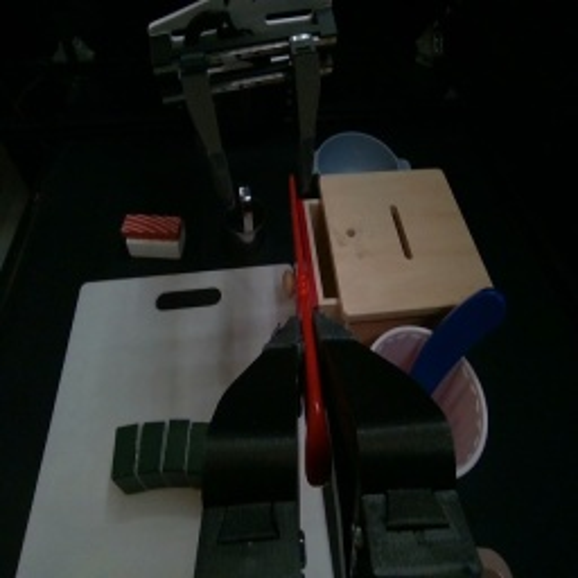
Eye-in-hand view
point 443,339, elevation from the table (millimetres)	122
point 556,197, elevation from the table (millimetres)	65
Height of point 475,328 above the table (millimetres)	135
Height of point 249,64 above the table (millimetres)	242
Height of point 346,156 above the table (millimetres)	47
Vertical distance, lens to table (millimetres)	364
